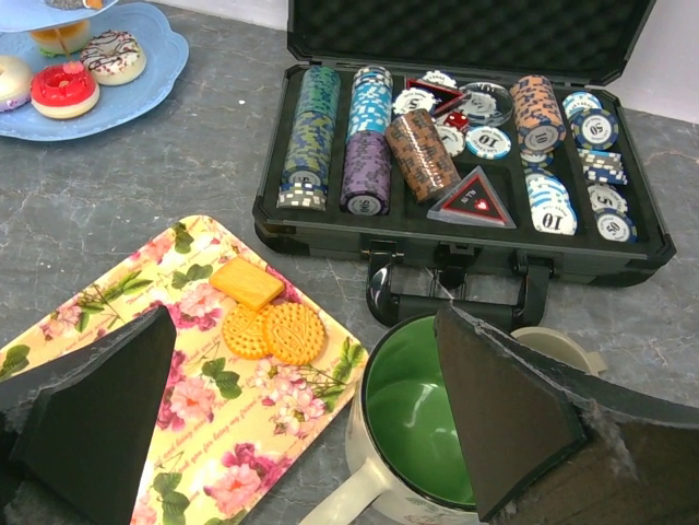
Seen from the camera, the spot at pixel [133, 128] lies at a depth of 0.489 meters.
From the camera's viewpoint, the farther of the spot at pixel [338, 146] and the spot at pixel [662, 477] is the spot at pixel [338, 146].
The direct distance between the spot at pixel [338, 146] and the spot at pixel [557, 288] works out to 0.226 meters.
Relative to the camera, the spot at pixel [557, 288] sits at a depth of 0.419 meters.
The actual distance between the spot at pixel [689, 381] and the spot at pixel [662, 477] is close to 0.400 meters.
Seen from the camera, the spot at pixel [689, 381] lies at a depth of 0.384 meters.
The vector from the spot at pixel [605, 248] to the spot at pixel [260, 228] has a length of 0.272 meters.
